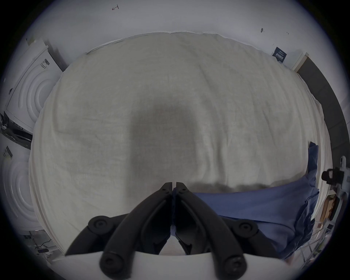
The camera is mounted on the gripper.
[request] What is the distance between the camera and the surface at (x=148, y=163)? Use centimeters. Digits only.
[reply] 14.6
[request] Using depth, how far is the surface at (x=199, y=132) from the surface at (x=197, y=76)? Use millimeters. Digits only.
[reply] 139
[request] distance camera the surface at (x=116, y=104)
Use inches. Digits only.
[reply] 7.0
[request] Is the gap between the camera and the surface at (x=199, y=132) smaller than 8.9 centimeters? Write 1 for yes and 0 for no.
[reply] 0
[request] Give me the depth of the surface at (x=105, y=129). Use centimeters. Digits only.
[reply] 16.2
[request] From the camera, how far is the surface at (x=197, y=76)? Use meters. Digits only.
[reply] 0.201
